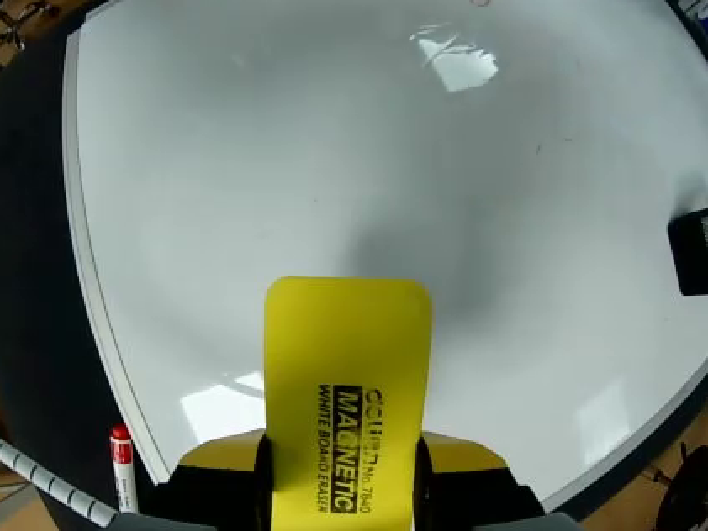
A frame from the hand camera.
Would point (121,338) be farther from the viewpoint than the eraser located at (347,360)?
Yes
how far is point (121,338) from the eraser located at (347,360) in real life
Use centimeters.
18.3 centimeters
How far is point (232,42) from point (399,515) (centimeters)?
30.5 centimeters
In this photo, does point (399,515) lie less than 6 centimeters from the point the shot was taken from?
No
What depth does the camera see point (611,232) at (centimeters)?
22.8 centimeters
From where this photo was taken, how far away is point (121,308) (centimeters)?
19.8 centimeters
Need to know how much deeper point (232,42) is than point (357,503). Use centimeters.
13.2 centimeters
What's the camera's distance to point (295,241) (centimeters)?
21.0 centimeters
